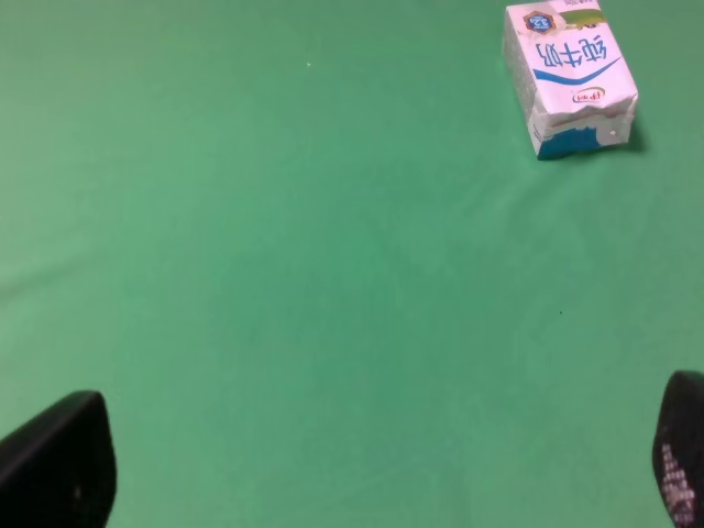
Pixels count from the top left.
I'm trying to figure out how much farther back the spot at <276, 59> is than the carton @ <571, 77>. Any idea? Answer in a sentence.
Subtracting the depth of the carton @ <571, 77> from that of the spot at <276, 59> gives 7.4 centimetres.
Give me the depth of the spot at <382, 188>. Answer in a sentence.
From the lens, the spot at <382, 188> is about 43.8 centimetres away.
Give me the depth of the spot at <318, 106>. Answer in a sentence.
The camera is separated from the spot at <318, 106> by 47.9 centimetres.
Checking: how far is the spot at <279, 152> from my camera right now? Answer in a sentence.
The spot at <279, 152> lies at roughly 45.6 centimetres from the camera.
